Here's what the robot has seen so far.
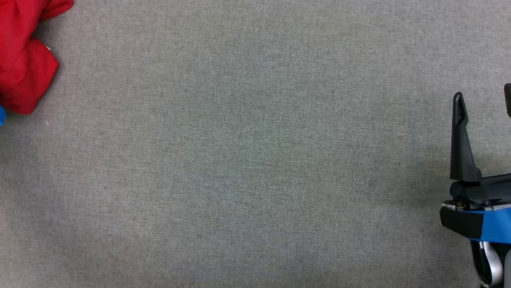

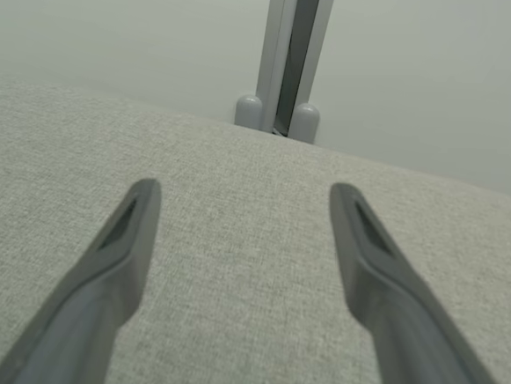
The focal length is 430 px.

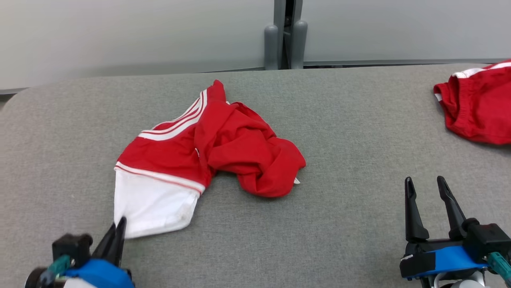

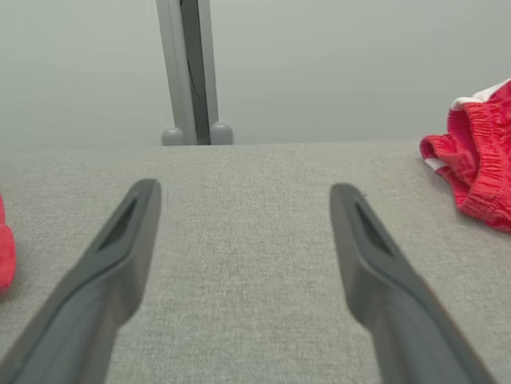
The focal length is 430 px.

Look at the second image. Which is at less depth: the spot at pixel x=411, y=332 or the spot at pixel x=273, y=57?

The spot at pixel x=411, y=332.

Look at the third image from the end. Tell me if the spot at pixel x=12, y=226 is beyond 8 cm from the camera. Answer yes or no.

Yes.

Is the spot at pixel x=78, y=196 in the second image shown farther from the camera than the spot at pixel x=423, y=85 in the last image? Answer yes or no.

No.

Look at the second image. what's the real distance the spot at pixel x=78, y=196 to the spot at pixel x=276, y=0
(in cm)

Roughly 43.2 cm.

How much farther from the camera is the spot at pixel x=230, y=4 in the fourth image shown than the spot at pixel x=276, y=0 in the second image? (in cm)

10.4 cm.

